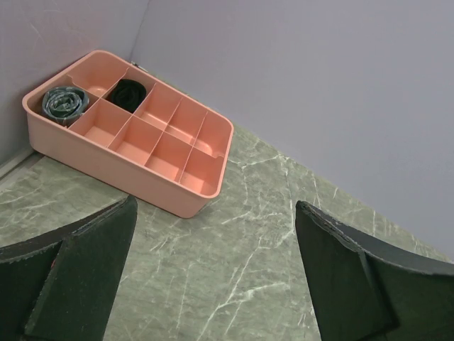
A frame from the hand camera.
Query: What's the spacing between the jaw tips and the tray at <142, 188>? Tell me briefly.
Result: Looks like 316 mm.
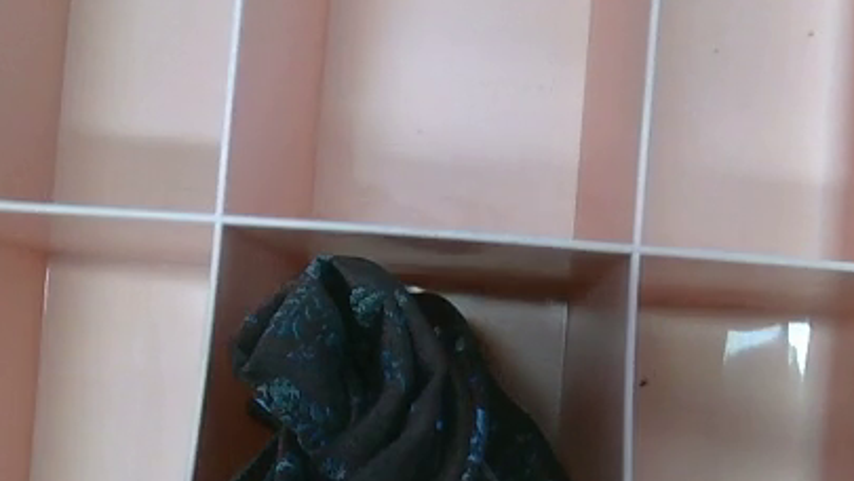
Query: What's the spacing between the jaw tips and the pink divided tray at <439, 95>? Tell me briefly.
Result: Looks like 84 mm.
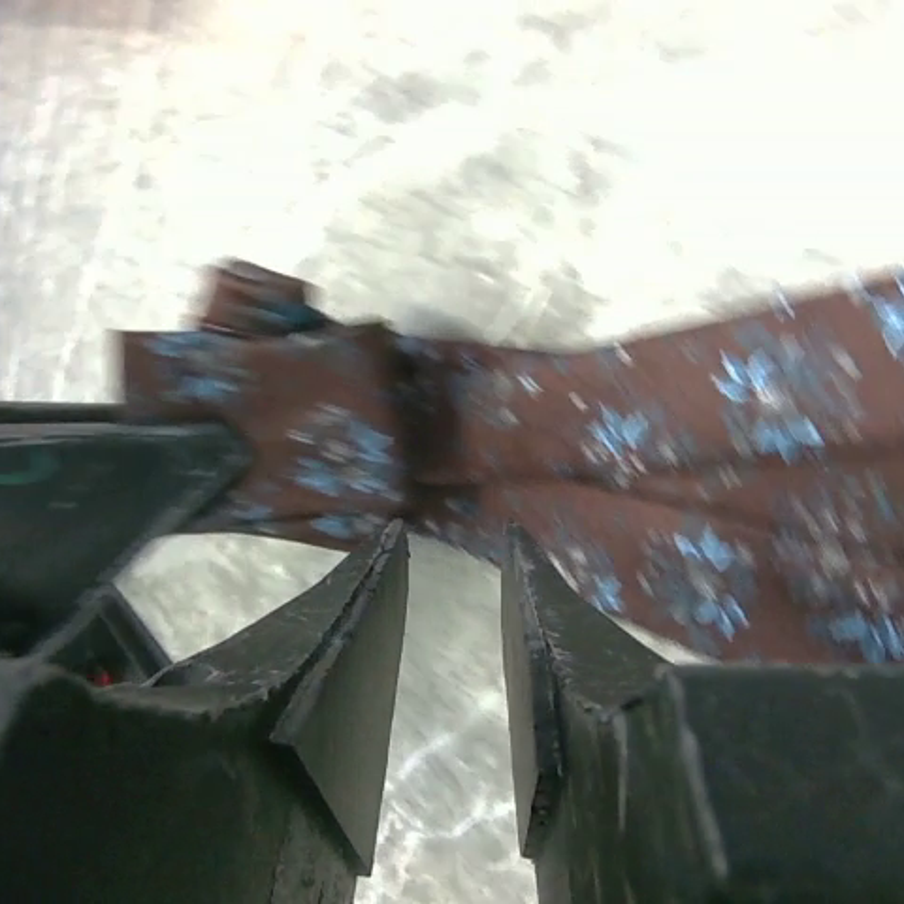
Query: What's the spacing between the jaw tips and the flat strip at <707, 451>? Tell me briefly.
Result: Looks like 68 mm.
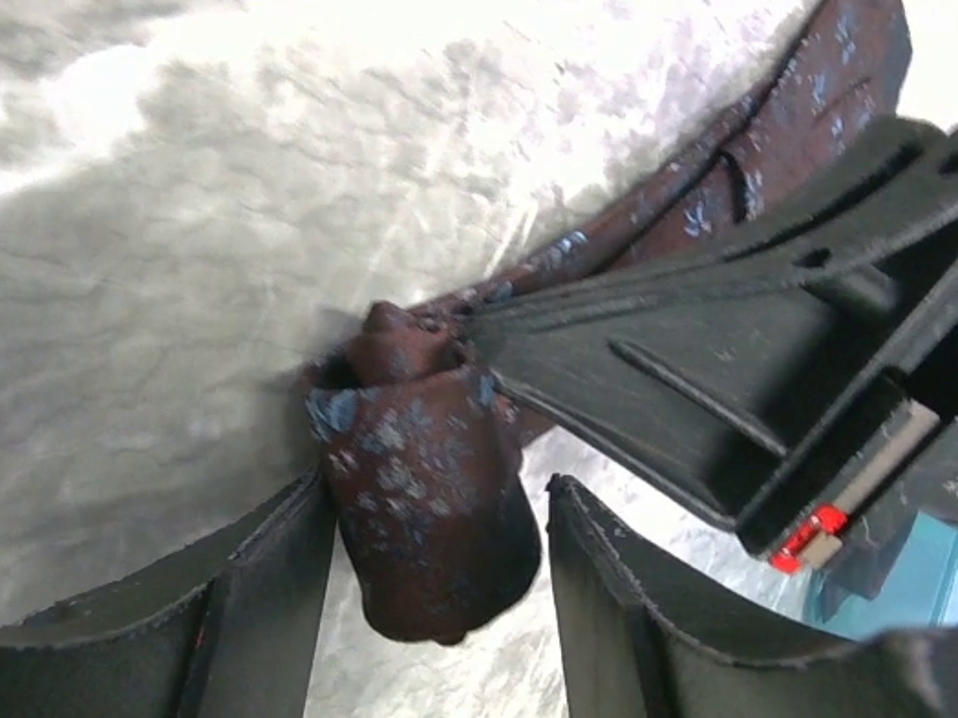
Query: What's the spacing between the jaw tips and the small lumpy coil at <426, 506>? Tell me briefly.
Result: Looks like 14 mm.
